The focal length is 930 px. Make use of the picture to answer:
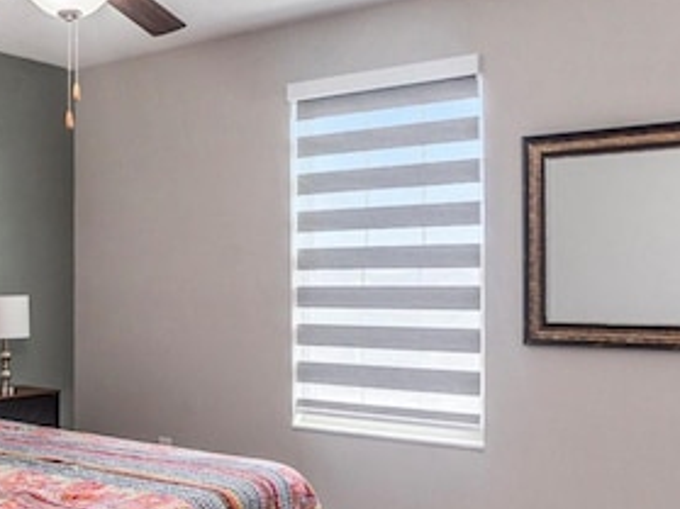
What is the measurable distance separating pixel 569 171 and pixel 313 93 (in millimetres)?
1197

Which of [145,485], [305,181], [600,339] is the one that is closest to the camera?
[145,485]

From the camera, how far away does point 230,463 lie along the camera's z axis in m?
3.12

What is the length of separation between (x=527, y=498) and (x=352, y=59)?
1.97 m

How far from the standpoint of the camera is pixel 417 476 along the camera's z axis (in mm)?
3964

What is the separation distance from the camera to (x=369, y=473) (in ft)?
13.4

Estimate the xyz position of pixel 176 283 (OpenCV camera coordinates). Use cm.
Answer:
(-83, 15, 464)

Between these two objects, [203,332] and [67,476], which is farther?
[203,332]

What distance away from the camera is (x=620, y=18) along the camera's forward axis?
360cm

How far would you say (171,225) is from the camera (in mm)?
4653

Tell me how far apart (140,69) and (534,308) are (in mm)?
2395

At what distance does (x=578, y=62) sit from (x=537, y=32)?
205 mm

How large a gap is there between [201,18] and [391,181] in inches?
44.4

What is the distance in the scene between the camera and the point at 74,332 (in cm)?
503

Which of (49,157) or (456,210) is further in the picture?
(49,157)

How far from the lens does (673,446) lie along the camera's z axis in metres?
3.47

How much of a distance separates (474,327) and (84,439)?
163 cm

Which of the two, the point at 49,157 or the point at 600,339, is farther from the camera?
the point at 49,157

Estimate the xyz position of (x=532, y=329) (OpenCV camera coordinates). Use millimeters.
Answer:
(720, 294, 3712)

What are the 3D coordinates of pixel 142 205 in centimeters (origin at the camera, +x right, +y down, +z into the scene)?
(-103, -25, 477)

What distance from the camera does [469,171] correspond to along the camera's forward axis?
392 centimetres

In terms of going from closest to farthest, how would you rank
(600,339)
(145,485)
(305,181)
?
1. (145,485)
2. (600,339)
3. (305,181)

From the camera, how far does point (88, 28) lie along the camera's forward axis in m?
4.30
